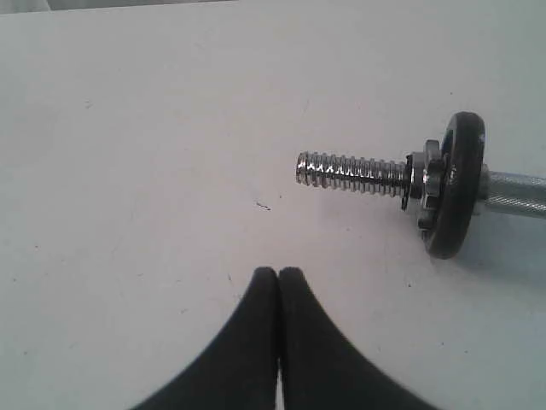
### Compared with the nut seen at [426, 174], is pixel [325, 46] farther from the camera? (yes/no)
yes

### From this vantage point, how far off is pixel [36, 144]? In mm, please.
Approximately 398 millimetres.

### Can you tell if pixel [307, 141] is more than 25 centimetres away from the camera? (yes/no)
yes

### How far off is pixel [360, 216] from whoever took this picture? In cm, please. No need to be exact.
Roughly 31 centimetres from the viewpoint.

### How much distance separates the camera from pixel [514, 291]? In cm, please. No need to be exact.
Around 26 centimetres.

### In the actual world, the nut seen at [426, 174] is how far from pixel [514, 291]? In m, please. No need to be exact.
Roughly 0.10 metres in a straight line.

